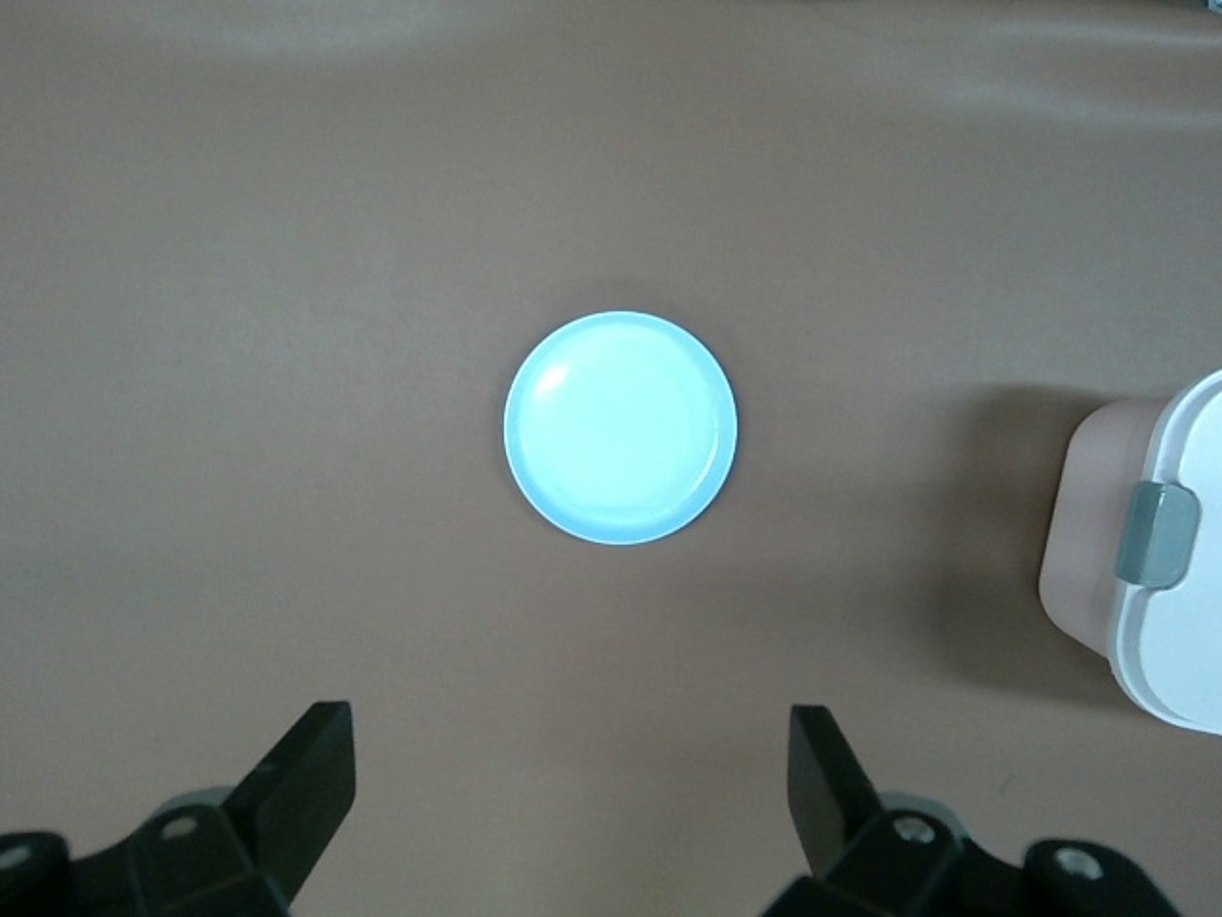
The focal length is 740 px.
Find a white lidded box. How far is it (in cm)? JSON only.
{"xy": [1177, 575], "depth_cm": 45.6}
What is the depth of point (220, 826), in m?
0.106
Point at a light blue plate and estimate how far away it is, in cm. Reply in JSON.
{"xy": [623, 428], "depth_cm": 60.4}
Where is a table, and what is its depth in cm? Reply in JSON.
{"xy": [575, 765], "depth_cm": 63.1}
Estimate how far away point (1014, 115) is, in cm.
58.8
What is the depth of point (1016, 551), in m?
0.615
